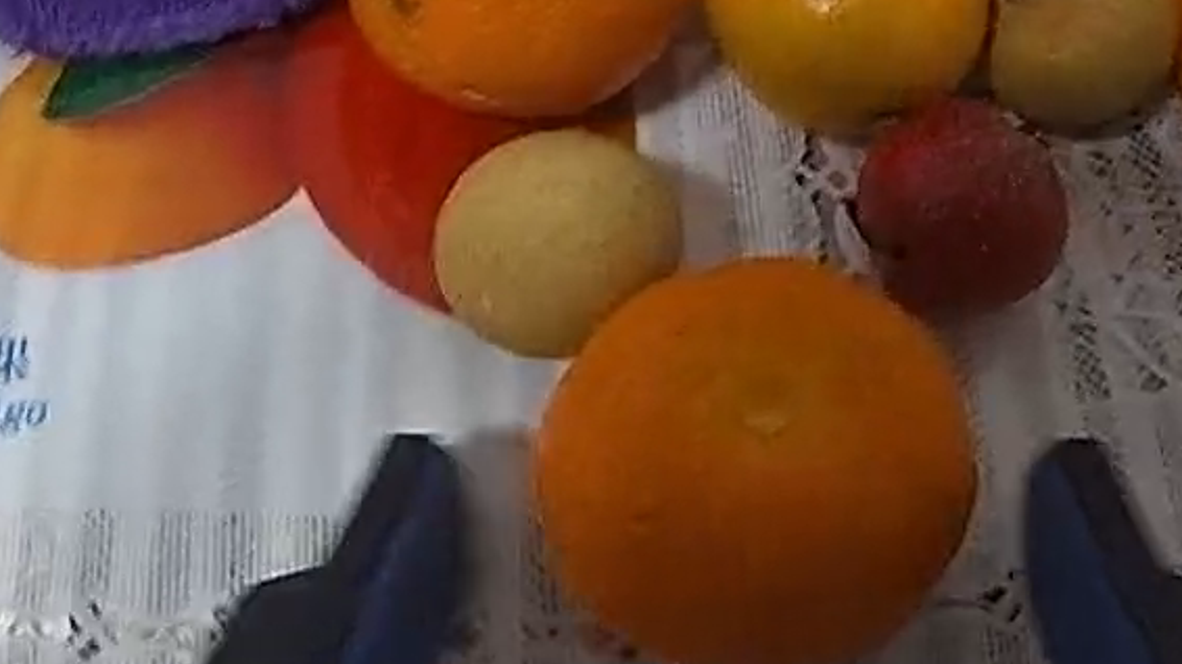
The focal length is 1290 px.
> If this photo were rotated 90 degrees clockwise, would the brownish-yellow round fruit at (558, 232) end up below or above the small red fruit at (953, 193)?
Above
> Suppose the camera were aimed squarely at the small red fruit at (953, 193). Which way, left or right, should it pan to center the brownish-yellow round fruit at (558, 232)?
Left
